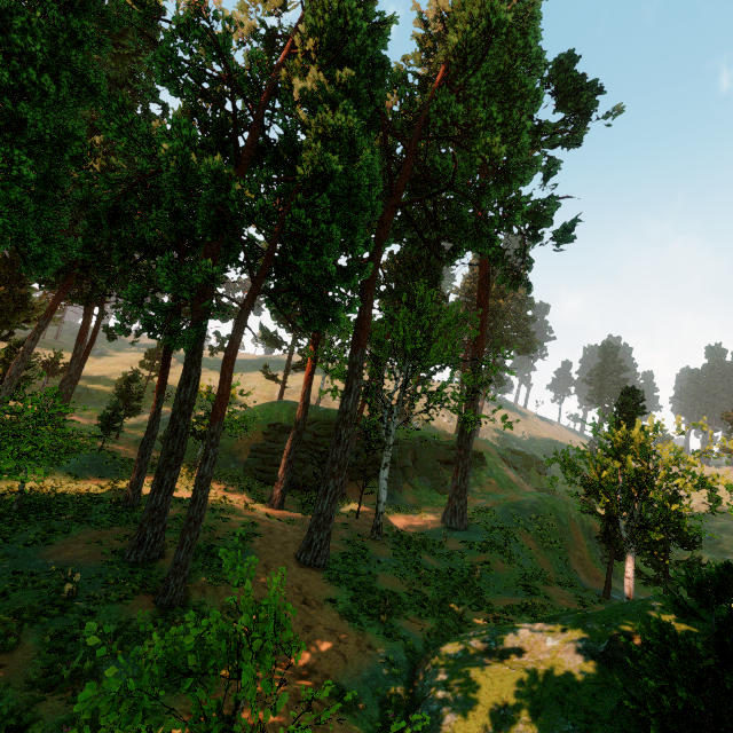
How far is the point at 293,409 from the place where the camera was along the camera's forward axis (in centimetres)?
4012

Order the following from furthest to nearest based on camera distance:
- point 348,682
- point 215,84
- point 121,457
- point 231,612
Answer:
point 121,457
point 215,84
point 231,612
point 348,682

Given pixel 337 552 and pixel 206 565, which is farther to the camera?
pixel 337 552

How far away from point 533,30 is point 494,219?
32.2 feet

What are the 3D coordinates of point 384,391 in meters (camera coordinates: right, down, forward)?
(1.29, 1.79, 26.64)

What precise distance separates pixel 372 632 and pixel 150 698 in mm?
12165

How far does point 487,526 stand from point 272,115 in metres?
32.2

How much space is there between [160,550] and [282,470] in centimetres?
1174

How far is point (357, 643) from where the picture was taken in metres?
12.2

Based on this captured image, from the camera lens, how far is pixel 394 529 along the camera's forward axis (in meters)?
25.6

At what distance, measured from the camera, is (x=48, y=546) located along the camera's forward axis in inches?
557

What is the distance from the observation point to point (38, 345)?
2591 inches

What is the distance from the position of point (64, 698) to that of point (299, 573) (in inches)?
352

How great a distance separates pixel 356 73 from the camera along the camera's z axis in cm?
1658

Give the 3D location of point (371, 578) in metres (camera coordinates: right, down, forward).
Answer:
(0.24, 10.08, 17.39)

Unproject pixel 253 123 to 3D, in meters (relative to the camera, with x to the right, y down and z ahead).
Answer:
(-5.63, -12.14, 18.28)

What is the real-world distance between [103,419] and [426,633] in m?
24.4

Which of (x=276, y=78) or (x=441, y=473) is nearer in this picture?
(x=276, y=78)

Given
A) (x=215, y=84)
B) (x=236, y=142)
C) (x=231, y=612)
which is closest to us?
(x=231, y=612)

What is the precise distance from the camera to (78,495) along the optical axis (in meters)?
20.7

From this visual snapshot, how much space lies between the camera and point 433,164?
72.0ft

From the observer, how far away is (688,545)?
26.3 m
